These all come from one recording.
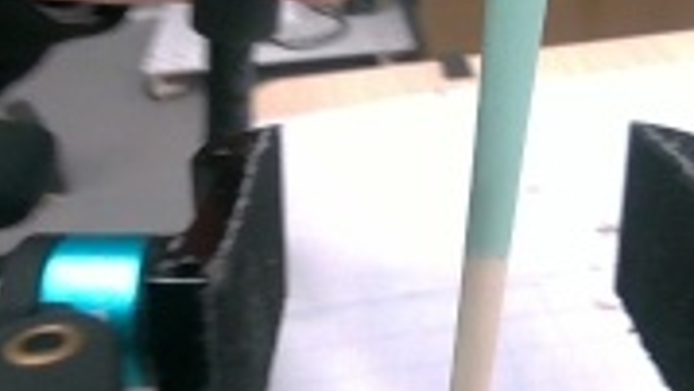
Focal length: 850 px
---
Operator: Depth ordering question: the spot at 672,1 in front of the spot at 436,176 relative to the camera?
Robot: nope
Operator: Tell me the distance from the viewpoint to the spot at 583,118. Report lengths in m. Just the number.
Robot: 0.507
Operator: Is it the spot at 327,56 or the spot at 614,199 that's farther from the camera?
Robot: spot at 327,56
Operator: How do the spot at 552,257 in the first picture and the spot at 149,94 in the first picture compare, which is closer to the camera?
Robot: spot at 552,257 in the first picture
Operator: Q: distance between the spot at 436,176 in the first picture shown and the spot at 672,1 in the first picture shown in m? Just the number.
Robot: 1.822
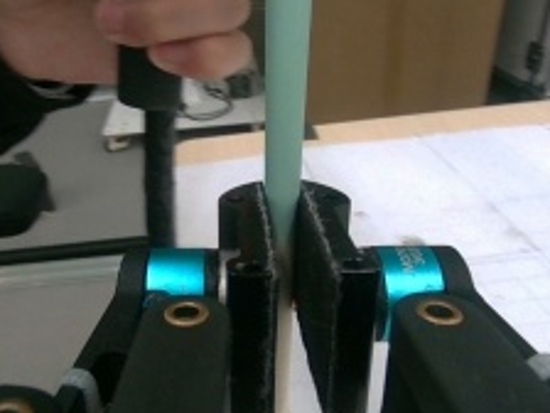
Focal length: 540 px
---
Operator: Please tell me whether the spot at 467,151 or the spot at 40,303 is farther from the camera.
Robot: spot at 40,303
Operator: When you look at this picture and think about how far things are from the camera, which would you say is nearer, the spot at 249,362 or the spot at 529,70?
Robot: spot at 249,362
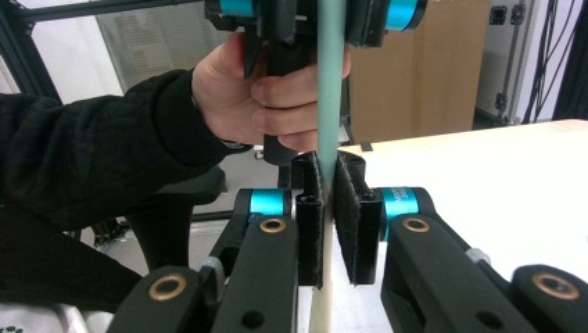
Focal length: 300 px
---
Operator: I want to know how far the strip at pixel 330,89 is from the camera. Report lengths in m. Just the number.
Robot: 0.087
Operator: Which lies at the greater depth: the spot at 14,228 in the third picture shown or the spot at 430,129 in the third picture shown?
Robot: spot at 430,129 in the third picture shown
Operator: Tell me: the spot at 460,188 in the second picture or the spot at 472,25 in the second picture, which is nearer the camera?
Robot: spot at 460,188 in the second picture
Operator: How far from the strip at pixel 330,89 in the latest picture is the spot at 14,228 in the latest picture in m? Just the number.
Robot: 0.348
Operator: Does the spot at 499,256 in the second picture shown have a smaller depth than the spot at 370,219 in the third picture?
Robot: nope
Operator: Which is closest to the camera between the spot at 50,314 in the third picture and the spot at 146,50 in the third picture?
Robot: spot at 50,314 in the third picture
